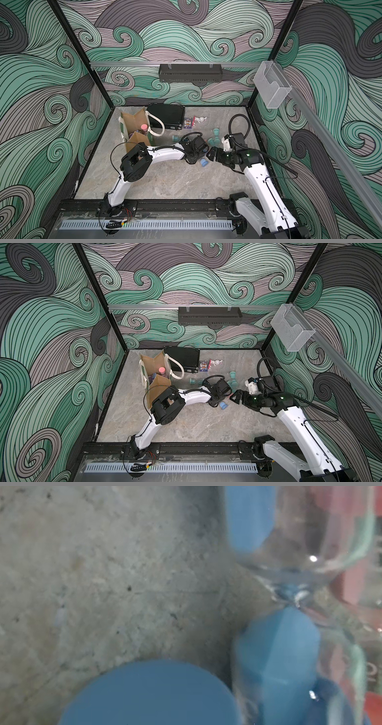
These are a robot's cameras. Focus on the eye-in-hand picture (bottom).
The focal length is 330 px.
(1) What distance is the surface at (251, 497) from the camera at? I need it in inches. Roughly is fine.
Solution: It's about 3 in away.
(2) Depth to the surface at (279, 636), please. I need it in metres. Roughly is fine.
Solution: 0.10 m, roughly.
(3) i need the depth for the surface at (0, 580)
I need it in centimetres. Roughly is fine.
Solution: Depth: 8 cm.
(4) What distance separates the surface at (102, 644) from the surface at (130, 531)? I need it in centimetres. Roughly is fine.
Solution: roughly 3 cm
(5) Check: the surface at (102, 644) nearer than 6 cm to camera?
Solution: no
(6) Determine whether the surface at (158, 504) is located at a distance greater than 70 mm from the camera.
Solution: yes
